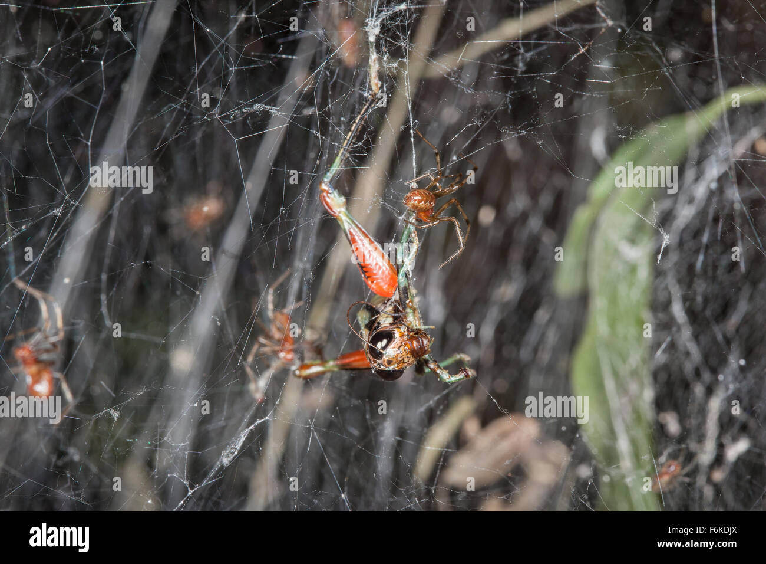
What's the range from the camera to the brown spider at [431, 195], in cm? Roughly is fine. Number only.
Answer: 5
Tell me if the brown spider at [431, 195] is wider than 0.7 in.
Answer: No.
